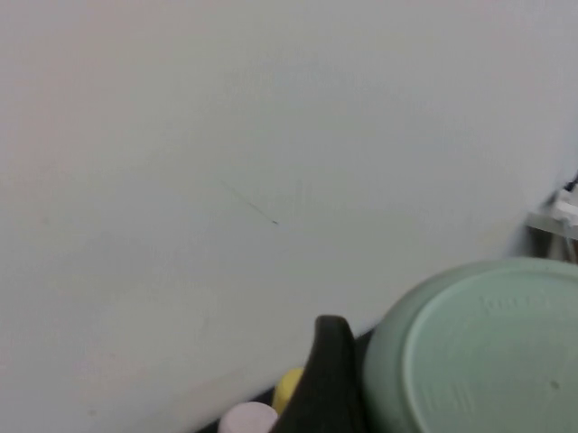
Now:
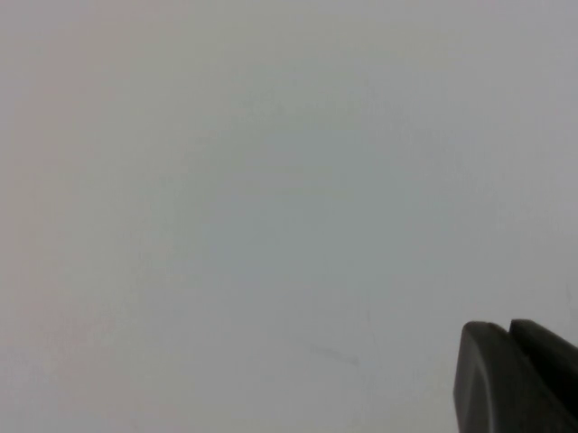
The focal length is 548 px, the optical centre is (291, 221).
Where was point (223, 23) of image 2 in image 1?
out of view
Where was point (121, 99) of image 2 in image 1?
out of view
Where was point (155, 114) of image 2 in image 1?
out of view
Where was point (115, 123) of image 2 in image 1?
out of view
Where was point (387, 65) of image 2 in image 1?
out of view
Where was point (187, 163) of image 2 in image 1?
out of view
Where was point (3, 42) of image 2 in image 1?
out of view
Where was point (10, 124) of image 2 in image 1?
out of view
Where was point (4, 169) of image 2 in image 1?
out of view
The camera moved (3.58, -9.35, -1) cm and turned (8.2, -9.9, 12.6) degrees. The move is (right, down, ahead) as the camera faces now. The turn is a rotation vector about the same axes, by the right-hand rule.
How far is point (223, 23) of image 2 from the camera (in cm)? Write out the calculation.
In image 1: out of view, so can't triangulate
Depth ≈ 46.8 cm
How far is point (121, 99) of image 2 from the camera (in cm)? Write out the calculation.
In image 1: out of view, so can't triangulate
Depth ≈ 47.5 cm
